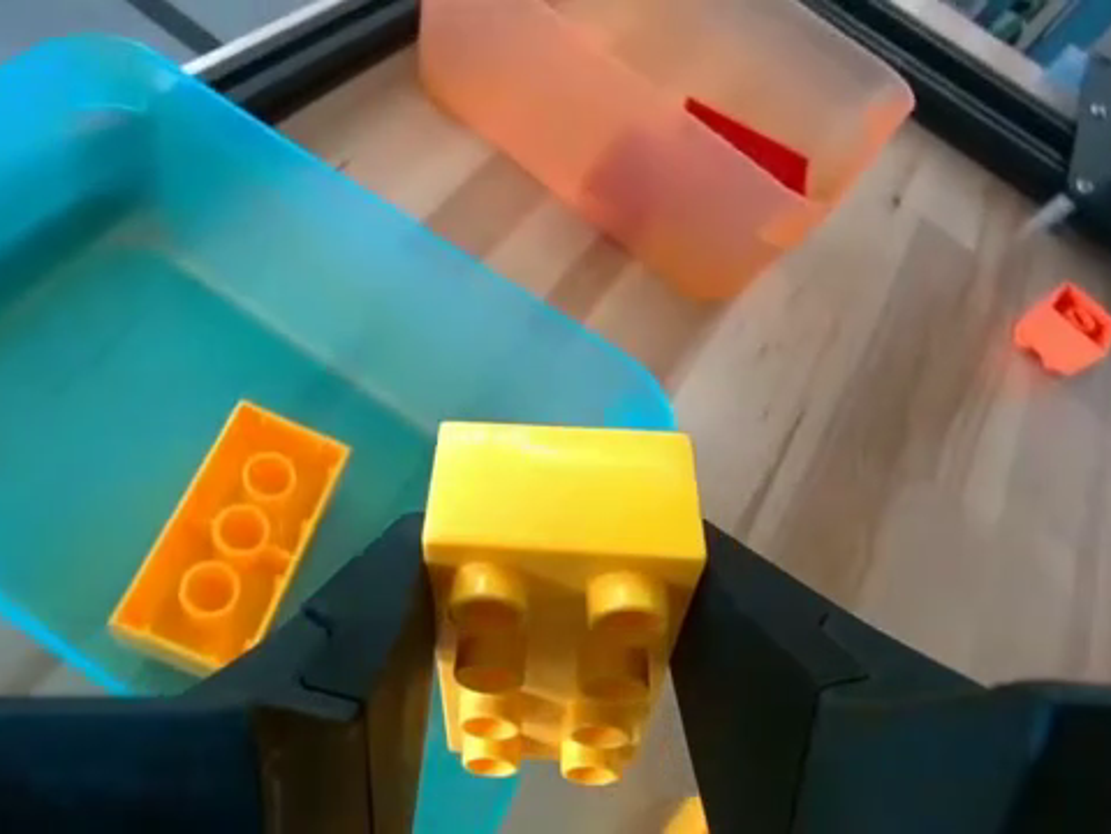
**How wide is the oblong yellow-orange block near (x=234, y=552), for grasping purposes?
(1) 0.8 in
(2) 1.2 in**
(2) 1.2 in

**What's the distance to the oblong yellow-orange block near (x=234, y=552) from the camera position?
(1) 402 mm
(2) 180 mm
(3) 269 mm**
(2) 180 mm

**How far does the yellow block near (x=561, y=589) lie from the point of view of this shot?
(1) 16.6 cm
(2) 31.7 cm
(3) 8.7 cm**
(3) 8.7 cm

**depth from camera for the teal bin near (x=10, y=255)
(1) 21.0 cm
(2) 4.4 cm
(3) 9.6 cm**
(1) 21.0 cm

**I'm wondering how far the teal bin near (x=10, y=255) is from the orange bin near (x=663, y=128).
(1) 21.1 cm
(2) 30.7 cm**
(1) 21.1 cm

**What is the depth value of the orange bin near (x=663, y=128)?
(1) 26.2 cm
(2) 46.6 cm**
(1) 26.2 cm

